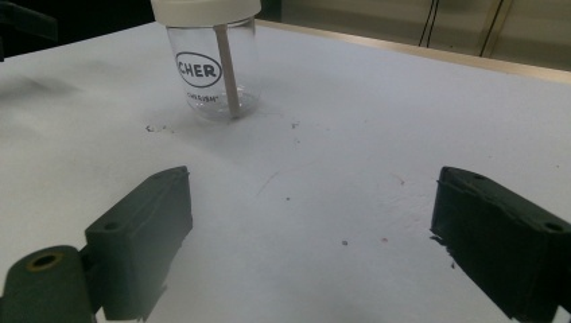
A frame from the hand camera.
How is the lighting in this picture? The lighting is rather dim and hazy, though the main things are still visible.
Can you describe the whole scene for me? A clear jar with a cream lid stands near the back of a pale, marked work surface. Two dark gripper fingers reach in from the left and right, with nothing held between them. Behind the surface is a light-coloured edge and a dim background.
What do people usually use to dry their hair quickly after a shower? A hair dryer
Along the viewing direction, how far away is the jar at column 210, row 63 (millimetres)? The camera is 227 mm from the jar at column 210, row 63.
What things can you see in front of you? I can see a clear jar with a cream lid, a pale work surface with small marks, and two dark gripper fingers.
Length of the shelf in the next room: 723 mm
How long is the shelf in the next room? 723 mm
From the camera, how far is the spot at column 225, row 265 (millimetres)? 154 mm from the camera.
